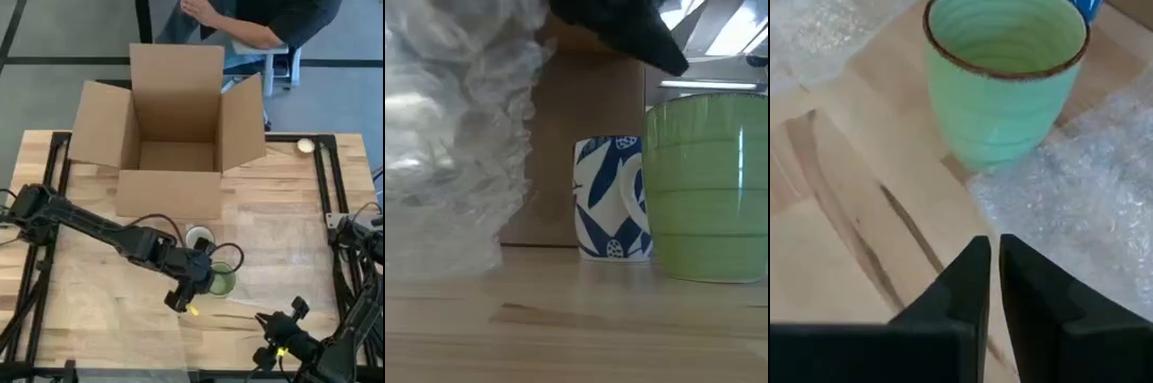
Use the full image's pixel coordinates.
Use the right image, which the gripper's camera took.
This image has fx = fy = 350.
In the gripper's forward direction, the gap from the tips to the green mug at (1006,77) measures 6.4 centimeters.
